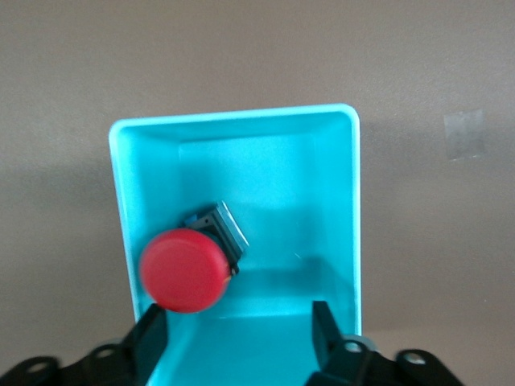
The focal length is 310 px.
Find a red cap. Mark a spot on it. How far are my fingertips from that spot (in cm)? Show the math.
Where the fingertips would meet: pixel (240, 314), depth ≈ 16.4 cm
Red cap: pixel (185, 267), depth ≈ 13.2 cm
Forward = object depth - fingertip depth = 13.2 - 16.4 = -3.2 cm
Right of the fingertips ≈ -2.1 cm
Down from the fingertips ≈ -3.2 cm
Total distance = √(forward² + right² + down²) = √((-3.2)² + (-2.1)² + (-3.2)²) = 5.0 cm
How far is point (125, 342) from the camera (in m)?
0.12
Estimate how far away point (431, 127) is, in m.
0.20
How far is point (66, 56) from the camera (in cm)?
19.9
